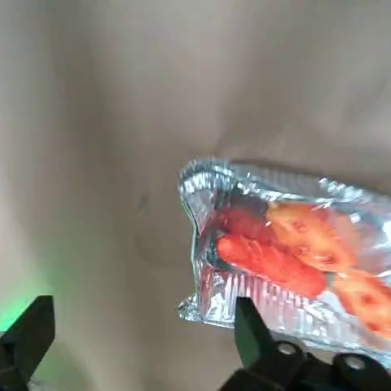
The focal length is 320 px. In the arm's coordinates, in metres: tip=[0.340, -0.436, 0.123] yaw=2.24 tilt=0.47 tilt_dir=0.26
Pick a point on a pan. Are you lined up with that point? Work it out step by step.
Pan: pixel (292, 245)
Where the gripper would land: (186, 180)
Gap right in the image ≈ 0.089 m
Gap up in the image ≈ -0.034 m
Image right, in the arm's axes = (cos(yaw), sin(yaw)) = (cos(2.24), sin(2.24)) = (-0.620, 0.784)
Image up, in the arm's axes = (-sin(yaw), cos(yaw)) = (-0.784, -0.620)
Move = gap right × image right + gap up × image up = 0.089 × (-0.620, 0.784) + (-0.034) × (-0.784, -0.620) = (-0.029, 0.091) m
New position = tip + move = (0.340, -0.436) + (-0.029, 0.091) = (0.311, -0.345) m
Distance to move = √((-0.029)² + 0.091²) = 0.096 m
Lined up (within 0.02 m)? 0.096 ≥ 0.02, so no
